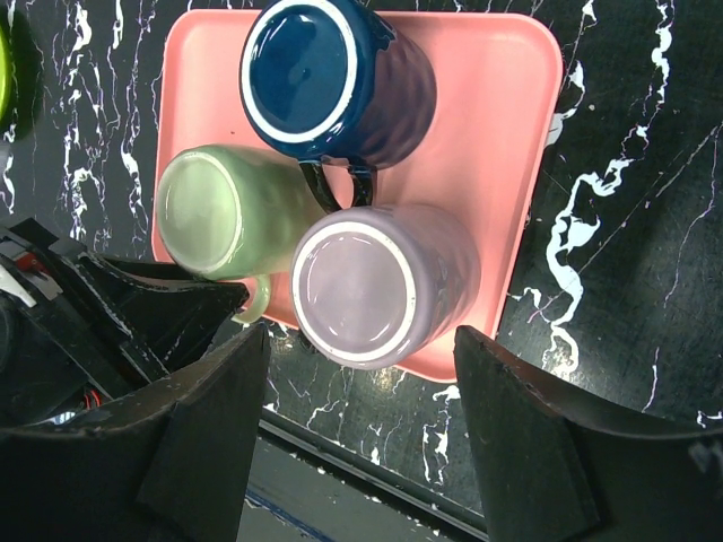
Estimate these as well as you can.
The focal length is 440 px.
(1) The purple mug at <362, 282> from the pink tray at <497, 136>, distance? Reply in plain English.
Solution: The purple mug at <362, 282> and the pink tray at <497, 136> are 12.4 cm apart.
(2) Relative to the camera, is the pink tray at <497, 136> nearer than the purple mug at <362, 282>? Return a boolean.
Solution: false
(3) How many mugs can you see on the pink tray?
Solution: There are three mugs on the tray.
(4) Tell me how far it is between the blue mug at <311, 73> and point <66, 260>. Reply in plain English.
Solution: Taking depth into account, the blue mug at <311, 73> and point <66, 260> are 14.2 cm apart.
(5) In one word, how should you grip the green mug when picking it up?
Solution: Gently
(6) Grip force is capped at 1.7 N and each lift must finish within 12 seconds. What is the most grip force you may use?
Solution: 1.7 N
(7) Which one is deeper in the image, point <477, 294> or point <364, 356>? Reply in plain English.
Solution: Comparing point <364, 356> with point <477, 294>, the object at greater depth is point <477, 294>.
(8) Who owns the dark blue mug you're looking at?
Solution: I can't tell from the photo who owns it.
